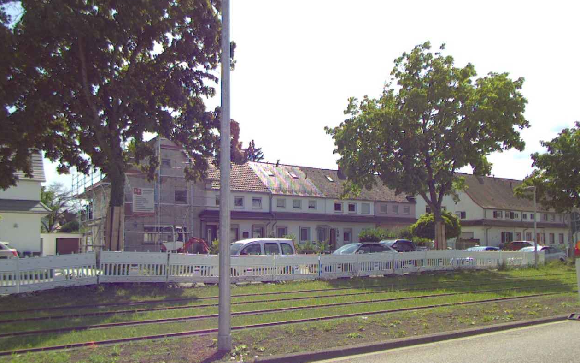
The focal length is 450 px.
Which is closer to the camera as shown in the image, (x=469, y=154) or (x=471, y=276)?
(x=471, y=276)

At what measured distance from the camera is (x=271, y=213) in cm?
3868

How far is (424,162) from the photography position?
25.1 meters

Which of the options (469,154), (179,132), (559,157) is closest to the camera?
(179,132)

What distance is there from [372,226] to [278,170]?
11.1 m

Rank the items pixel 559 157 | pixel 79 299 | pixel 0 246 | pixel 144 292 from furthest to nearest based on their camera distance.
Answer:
pixel 559 157
pixel 0 246
pixel 144 292
pixel 79 299

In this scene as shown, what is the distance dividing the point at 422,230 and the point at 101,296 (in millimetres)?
30906

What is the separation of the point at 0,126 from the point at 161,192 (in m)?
21.5

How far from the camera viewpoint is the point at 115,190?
14426mm

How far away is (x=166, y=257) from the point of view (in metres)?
14.3

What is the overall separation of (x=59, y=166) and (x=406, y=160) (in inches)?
607

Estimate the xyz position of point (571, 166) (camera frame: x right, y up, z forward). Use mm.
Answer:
(19516, 910, 34093)

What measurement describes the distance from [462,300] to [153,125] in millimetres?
10860

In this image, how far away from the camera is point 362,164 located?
69.9ft

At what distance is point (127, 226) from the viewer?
1247 inches

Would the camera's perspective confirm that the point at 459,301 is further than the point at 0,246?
No

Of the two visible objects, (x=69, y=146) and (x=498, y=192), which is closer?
(x=69, y=146)

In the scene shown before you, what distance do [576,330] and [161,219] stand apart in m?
29.2

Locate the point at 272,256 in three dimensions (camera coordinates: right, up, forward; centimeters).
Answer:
(-67, -273, 1709)

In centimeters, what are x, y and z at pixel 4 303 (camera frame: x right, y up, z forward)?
(-703, -286, 1034)

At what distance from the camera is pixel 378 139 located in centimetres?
2193

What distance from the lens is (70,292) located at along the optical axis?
38.8 feet

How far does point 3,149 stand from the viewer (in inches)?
516
